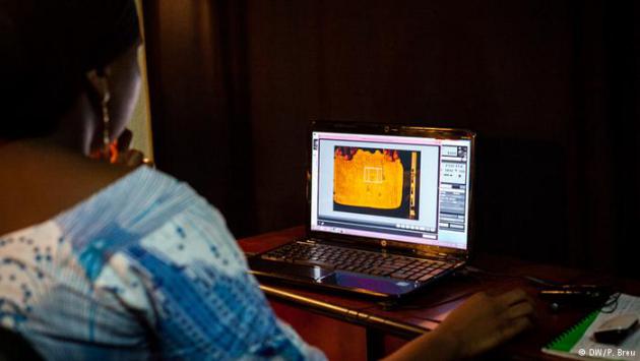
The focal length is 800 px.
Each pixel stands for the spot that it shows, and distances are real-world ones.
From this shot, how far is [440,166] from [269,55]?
2.37 ft

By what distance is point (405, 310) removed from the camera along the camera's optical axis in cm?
150

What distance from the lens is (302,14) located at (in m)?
2.17

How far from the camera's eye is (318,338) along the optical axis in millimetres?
1950

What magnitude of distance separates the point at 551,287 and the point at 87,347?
1161mm

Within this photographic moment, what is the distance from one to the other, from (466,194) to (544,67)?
33 centimetres

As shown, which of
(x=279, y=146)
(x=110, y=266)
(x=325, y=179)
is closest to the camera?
(x=110, y=266)

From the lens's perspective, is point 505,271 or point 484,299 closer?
point 484,299

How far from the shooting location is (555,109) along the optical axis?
1766 millimetres

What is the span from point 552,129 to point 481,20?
30 cm

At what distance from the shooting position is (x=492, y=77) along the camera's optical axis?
1.84m

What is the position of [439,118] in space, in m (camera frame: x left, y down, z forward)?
(-0.29, -0.15, 1.95)

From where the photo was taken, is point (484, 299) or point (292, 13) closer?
point (484, 299)

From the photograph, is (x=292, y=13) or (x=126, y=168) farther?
(x=292, y=13)

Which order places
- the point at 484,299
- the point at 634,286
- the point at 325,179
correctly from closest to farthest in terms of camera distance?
the point at 484,299, the point at 634,286, the point at 325,179

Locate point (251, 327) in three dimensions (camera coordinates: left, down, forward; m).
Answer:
(0.06, 0.12, 0.67)

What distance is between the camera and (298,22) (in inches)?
85.8

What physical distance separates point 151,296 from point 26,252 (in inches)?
4.2

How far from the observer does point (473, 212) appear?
5.65 feet

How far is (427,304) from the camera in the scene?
1.54 meters

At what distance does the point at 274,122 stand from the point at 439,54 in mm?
585

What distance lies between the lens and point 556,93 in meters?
1.75

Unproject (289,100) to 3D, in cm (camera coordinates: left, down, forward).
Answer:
(9, -23, 226)
